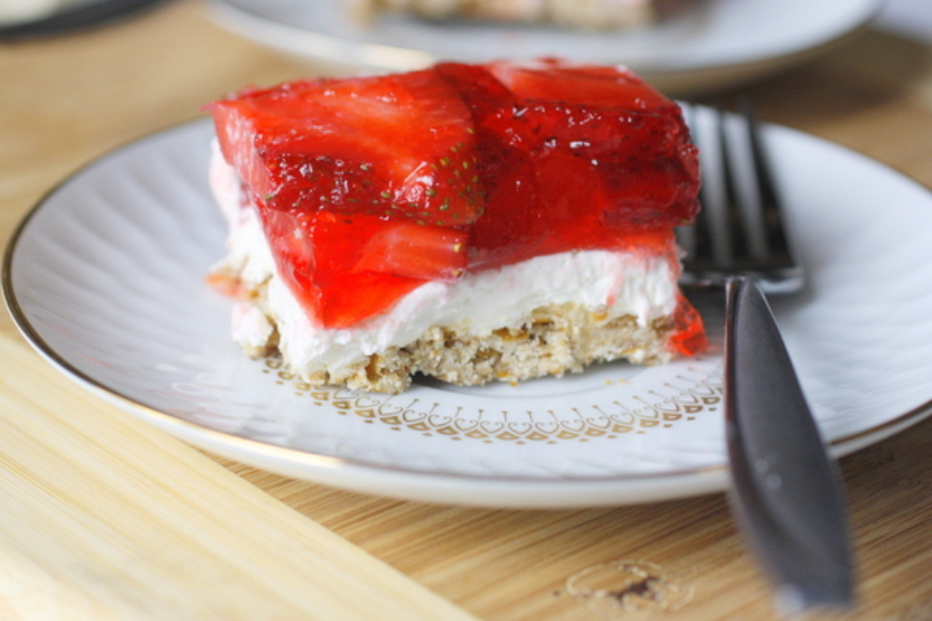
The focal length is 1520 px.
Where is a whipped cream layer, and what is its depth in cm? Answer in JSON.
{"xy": [434, 301], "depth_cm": 28.3}
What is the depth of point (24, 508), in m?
0.259
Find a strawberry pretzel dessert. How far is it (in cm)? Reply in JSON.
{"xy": [455, 224], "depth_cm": 27.5}
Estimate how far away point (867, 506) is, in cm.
26.0
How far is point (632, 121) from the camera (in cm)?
28.6
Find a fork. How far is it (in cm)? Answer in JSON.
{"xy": [766, 374], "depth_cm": 24.3}
